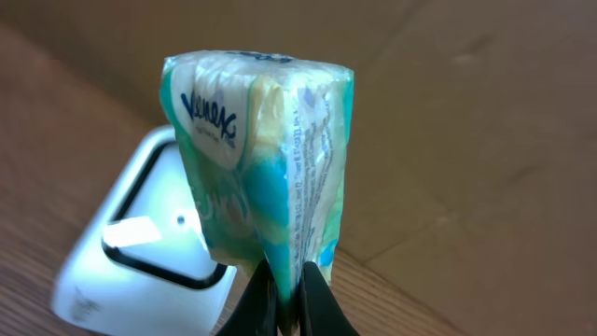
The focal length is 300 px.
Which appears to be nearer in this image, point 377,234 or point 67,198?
point 67,198

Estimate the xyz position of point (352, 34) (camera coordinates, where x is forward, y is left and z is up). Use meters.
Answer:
(0.205, -0.038, 0.090)

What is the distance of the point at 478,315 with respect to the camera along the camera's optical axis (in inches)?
14.24

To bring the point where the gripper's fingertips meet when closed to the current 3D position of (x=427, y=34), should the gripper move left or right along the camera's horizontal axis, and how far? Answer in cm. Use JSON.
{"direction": "right", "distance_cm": 8.4}

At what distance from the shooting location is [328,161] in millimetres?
81

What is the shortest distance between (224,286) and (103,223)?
0.078 meters

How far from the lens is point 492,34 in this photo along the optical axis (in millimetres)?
181

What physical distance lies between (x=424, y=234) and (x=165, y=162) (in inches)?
9.75

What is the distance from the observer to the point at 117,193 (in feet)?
0.583

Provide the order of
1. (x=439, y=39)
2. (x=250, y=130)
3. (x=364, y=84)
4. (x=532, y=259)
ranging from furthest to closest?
(x=532, y=259) → (x=364, y=84) → (x=439, y=39) → (x=250, y=130)

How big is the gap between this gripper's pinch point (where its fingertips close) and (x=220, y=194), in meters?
0.036

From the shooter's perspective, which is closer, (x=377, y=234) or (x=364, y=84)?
(x=364, y=84)

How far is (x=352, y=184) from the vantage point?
0.947ft

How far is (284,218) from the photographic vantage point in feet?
0.232

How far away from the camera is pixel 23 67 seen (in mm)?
271

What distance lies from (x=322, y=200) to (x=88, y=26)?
1.004ft

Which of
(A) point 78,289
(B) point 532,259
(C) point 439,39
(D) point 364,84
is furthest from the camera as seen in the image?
(B) point 532,259

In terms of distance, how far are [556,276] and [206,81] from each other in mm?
368

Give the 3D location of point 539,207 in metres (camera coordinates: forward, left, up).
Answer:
(0.245, -0.200, -0.033)

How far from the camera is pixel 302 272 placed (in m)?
0.084

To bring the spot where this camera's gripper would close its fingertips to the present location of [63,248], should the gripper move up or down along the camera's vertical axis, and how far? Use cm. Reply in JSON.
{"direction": "down", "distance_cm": 2.2}

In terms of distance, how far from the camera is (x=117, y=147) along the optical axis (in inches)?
10.68

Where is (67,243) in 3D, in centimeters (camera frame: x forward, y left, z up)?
(21.2, 16.1, -5.4)

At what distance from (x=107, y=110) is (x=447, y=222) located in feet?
1.115

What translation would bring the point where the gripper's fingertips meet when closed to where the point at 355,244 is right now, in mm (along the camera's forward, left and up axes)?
(245, -68, -52)

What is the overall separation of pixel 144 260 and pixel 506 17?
0.251m

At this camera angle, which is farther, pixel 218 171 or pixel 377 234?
pixel 377 234
